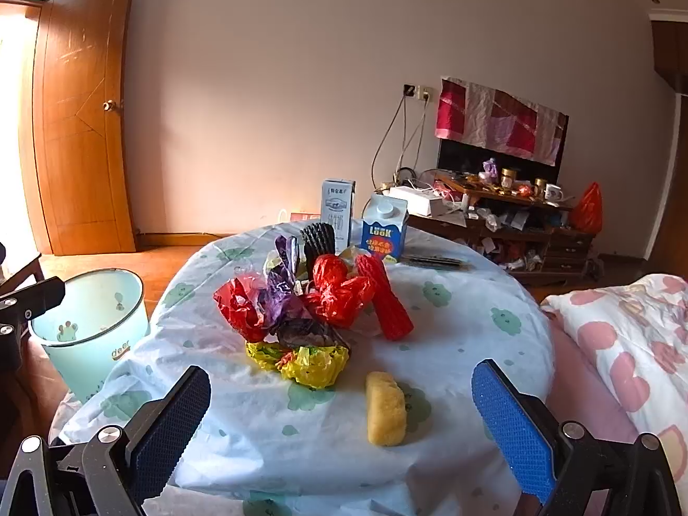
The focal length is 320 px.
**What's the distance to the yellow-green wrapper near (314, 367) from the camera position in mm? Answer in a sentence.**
Looking through the camera, the yellow-green wrapper near (314, 367) is about 282 mm away.

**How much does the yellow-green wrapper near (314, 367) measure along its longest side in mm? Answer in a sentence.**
Lengthwise, the yellow-green wrapper near (314, 367) comes in at around 60 mm.

